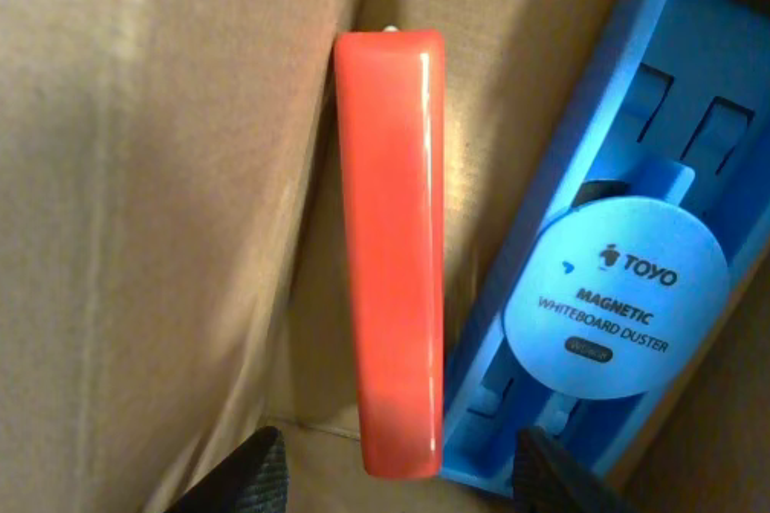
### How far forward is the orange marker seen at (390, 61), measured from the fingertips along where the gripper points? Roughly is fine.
31 millimeters

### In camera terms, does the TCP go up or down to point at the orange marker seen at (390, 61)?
up

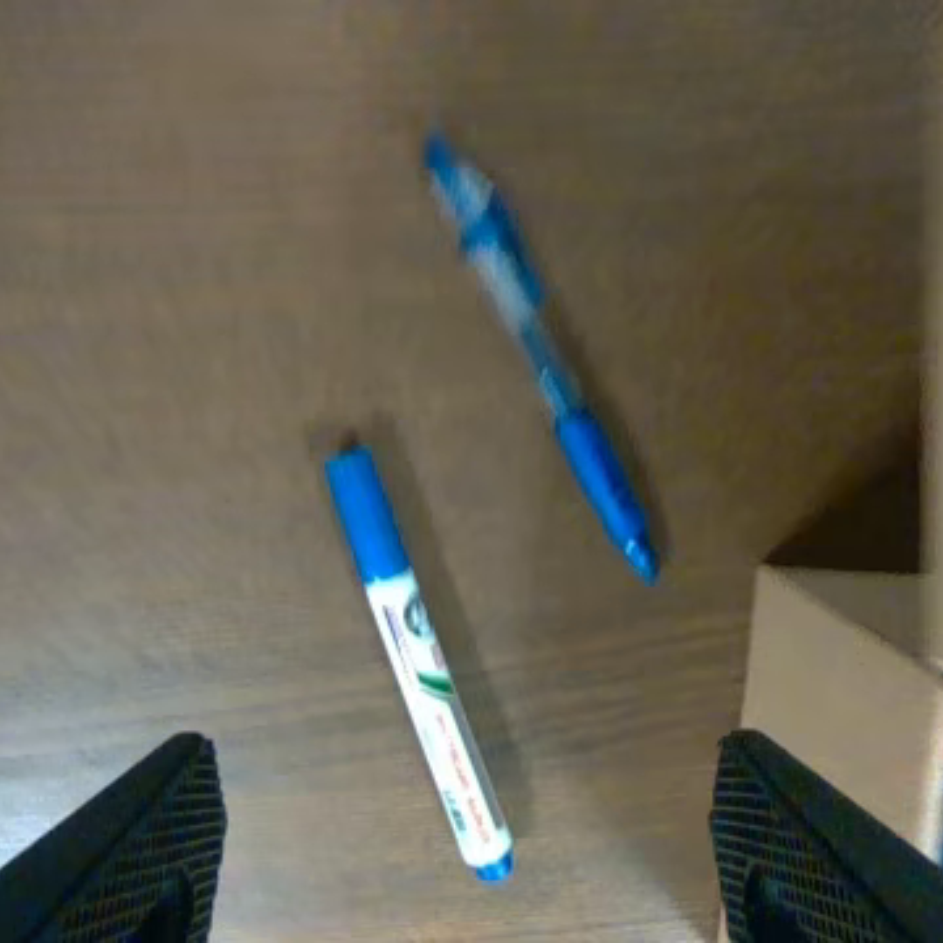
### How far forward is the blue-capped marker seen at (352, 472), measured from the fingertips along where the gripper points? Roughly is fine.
148 millimeters

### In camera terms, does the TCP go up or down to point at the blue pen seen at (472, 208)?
up

